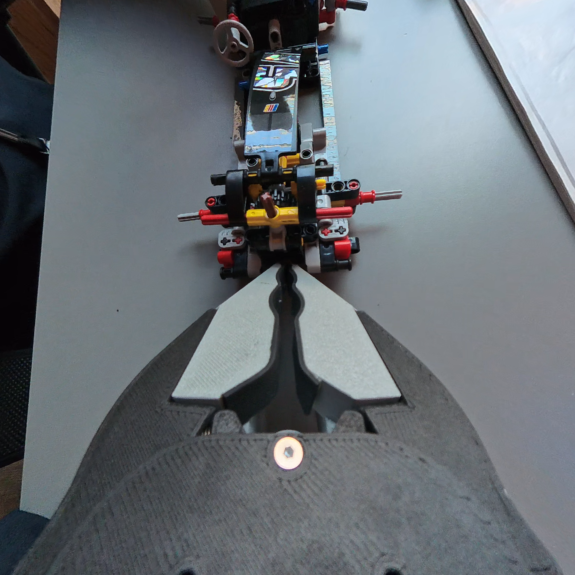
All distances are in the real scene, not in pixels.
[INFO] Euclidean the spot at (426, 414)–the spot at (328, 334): 3.5 cm
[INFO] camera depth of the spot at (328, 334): 8.5 cm
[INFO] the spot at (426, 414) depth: 6.1 cm
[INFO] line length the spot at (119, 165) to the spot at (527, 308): 29.4 cm
